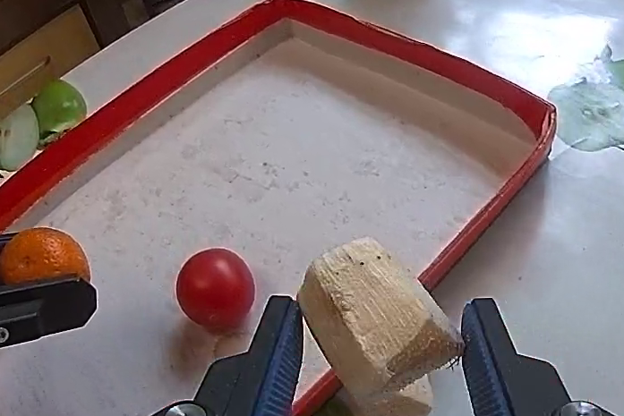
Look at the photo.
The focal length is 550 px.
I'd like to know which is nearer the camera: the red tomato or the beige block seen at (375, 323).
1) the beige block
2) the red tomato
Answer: 1
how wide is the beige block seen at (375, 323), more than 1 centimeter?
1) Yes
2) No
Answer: 1
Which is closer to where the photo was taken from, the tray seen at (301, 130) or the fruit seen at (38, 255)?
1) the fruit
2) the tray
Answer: 1
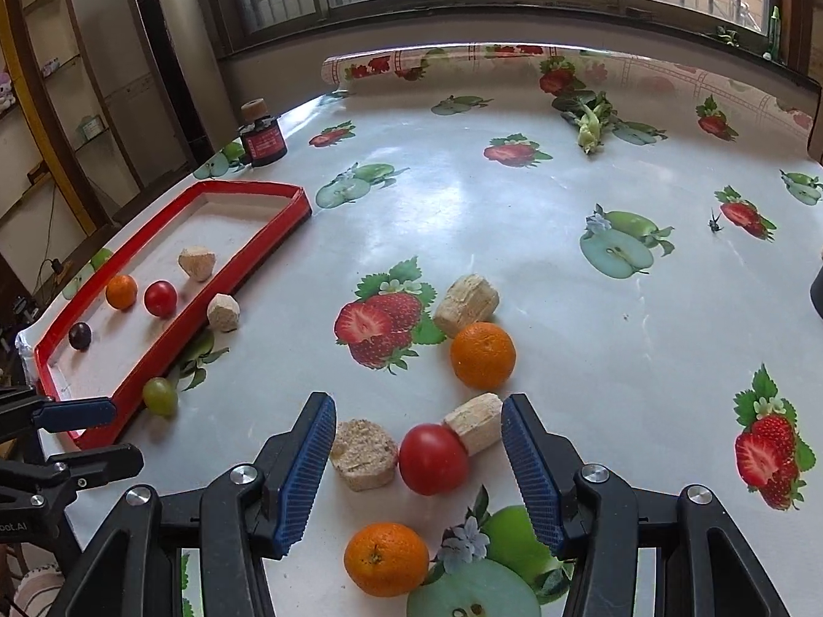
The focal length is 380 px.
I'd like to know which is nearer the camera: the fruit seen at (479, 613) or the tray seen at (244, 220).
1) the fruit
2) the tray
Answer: 1
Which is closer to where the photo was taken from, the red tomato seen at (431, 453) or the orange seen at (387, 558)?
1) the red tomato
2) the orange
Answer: 2
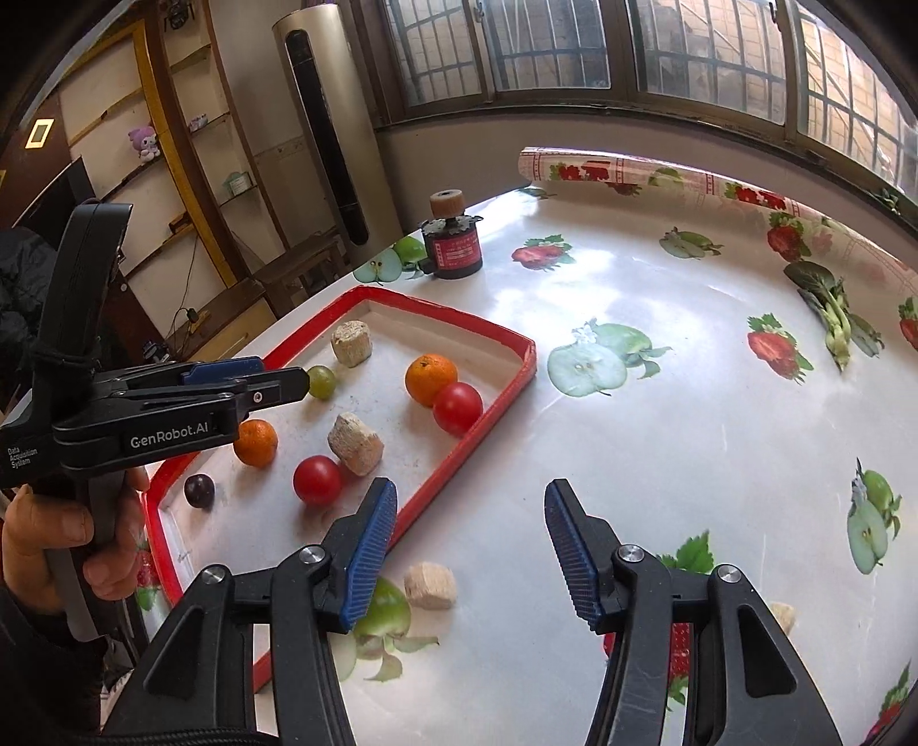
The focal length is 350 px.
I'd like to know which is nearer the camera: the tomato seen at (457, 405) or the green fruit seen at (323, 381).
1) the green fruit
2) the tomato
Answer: 2
